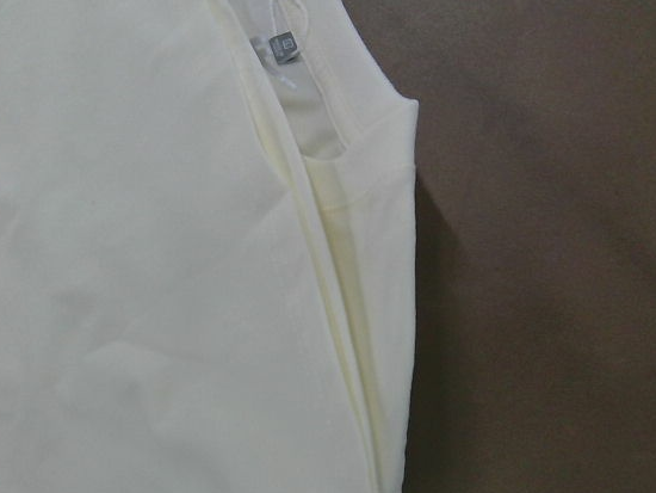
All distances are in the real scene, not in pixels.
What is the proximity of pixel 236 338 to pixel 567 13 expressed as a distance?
18.7 cm

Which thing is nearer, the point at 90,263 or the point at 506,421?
the point at 506,421

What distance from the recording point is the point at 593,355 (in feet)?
0.661

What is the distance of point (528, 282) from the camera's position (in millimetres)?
212

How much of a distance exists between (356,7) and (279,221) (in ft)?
0.341

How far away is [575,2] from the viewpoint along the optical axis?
0.222m

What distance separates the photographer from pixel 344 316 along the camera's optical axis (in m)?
0.198

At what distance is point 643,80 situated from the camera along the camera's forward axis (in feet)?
0.687

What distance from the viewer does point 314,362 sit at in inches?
8.21

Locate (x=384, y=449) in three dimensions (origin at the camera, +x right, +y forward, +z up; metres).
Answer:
(0.018, 0.174, -0.065)

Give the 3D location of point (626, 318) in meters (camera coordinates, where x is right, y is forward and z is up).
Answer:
(0.108, 0.200, -0.026)

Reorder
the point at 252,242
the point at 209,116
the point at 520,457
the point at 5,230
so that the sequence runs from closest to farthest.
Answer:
the point at 520,457
the point at 252,242
the point at 209,116
the point at 5,230

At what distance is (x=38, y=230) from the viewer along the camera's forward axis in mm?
286

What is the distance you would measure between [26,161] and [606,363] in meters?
0.294

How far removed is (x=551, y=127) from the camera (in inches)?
8.57

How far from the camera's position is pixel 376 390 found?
0.184 m

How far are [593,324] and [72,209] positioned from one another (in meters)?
0.244

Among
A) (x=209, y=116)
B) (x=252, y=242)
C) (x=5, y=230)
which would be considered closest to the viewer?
(x=252, y=242)

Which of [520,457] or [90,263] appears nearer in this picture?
[520,457]

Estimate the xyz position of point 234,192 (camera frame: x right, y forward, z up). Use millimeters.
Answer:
(-40, 237, 23)

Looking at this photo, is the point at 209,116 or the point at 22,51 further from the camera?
the point at 22,51

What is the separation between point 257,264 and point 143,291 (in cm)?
6.2

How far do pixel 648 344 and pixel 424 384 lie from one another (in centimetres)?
8.2
